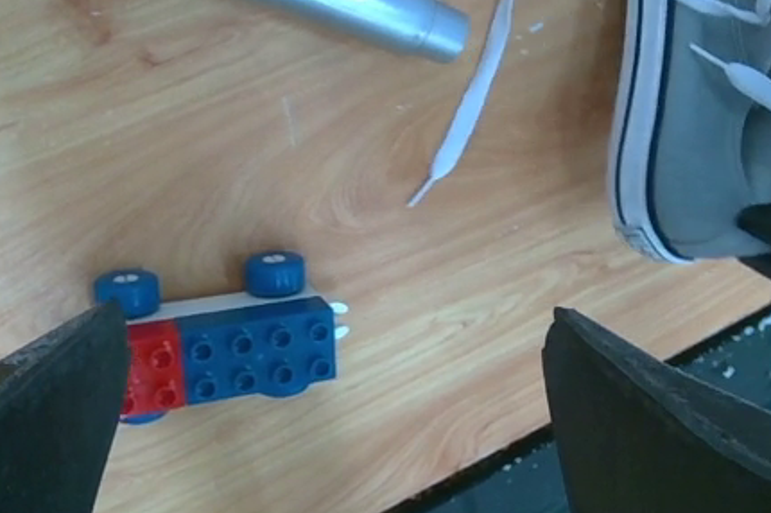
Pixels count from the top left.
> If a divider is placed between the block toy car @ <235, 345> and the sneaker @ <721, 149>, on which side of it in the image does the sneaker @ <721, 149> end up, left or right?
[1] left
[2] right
[2]
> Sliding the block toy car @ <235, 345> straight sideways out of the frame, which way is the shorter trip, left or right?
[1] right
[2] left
[2]
